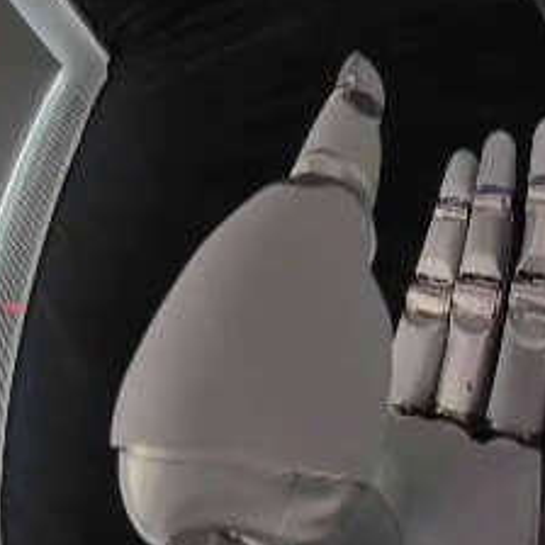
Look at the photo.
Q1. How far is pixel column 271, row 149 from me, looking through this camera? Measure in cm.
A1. 88.1 cm

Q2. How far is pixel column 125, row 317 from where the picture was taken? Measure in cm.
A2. 98.6 cm

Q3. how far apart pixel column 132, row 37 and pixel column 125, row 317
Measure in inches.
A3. 49.3 in

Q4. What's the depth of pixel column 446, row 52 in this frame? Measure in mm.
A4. 699 mm

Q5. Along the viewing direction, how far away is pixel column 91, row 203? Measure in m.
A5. 1.265 m

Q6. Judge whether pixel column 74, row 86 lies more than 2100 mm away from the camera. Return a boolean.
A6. false

